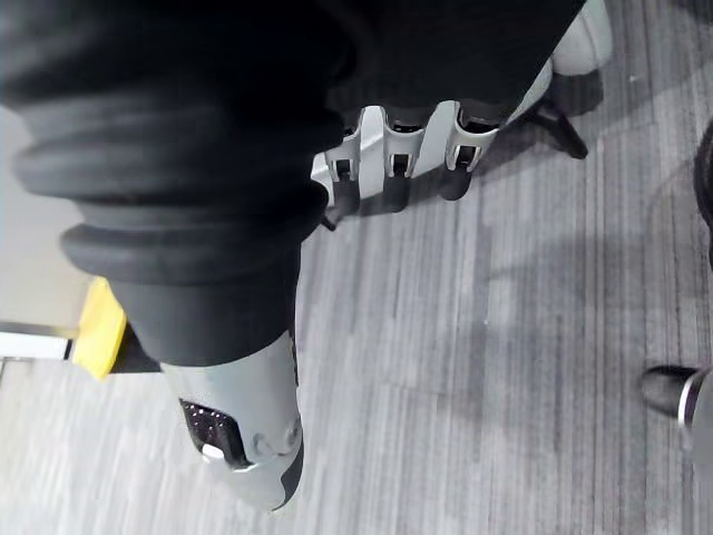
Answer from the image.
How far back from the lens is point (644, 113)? Somewhere near 21.3 inches.
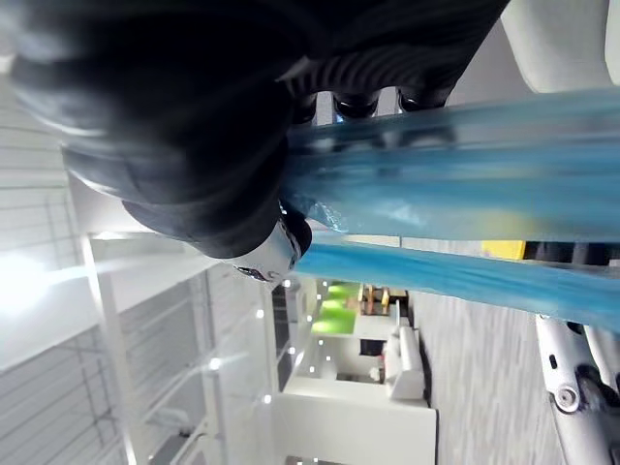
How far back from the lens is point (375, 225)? Somewhere near 4.2 inches.
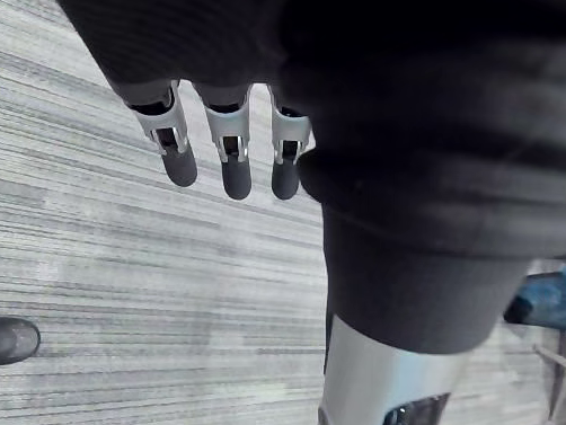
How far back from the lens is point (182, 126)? Somewhere near 5.7 inches.
